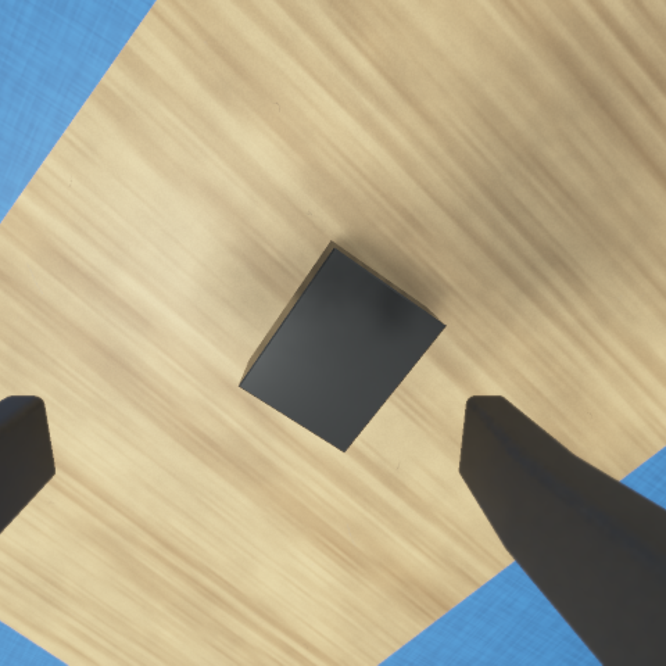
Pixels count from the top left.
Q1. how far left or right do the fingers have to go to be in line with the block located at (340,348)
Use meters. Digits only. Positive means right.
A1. +0.026

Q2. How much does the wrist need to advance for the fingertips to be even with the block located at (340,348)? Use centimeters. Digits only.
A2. 6.5

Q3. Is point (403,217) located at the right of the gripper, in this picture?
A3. yes

